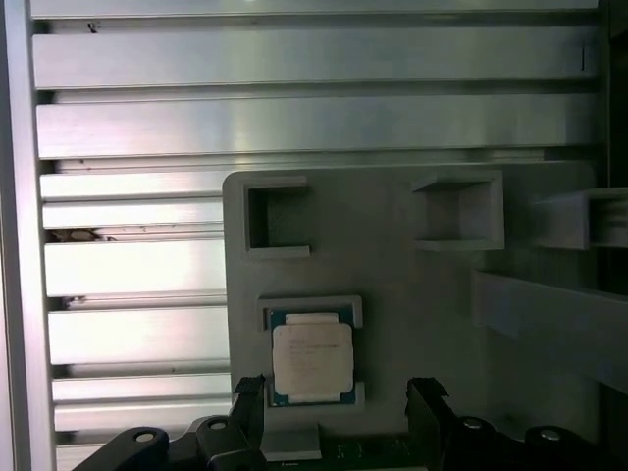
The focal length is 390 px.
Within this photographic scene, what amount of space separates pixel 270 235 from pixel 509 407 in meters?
0.174

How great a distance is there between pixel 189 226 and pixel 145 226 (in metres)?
0.026

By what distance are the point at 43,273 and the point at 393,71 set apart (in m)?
0.235

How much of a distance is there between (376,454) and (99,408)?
0.534 feet

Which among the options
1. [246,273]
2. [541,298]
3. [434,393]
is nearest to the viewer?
[434,393]

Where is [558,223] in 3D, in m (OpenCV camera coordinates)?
(0.128, -0.009, 0.201)

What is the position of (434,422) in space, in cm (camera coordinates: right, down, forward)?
(3.5, 5.2, 11.1)

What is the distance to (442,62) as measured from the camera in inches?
8.87

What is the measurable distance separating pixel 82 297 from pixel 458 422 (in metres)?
0.214

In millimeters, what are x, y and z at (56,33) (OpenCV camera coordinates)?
(-149, -119, 222)

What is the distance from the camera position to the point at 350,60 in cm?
22.4

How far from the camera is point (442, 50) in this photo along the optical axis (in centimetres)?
22.5

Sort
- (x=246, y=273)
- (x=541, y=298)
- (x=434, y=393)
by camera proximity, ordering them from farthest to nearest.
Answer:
(x=246, y=273) → (x=541, y=298) → (x=434, y=393)

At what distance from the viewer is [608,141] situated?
0.215 meters

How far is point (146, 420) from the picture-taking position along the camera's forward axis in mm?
228

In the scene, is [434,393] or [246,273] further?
[246,273]

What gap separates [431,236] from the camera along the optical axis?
22.2 cm

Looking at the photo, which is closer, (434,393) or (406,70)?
(434,393)

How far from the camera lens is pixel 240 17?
22.2 cm

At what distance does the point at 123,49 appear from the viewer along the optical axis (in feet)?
0.721

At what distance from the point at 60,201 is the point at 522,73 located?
28.1 cm

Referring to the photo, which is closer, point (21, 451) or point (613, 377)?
point (613, 377)

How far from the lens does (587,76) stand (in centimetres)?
22.8
